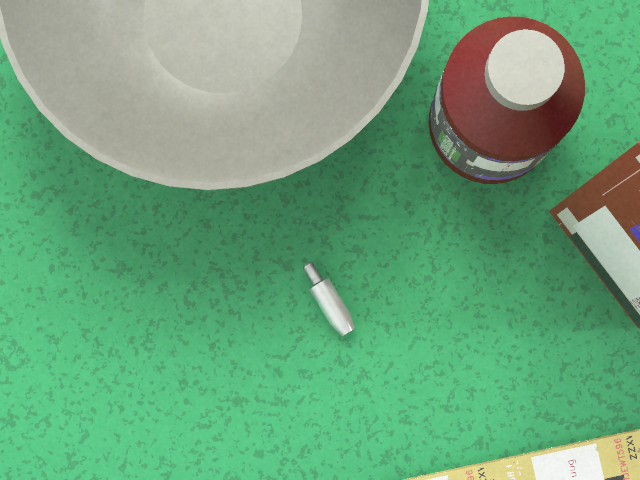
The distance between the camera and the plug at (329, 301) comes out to 0.709 metres.
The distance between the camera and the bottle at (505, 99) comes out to 0.602 metres.
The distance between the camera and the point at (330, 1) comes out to 0.725 metres.
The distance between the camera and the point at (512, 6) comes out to 0.733 metres.
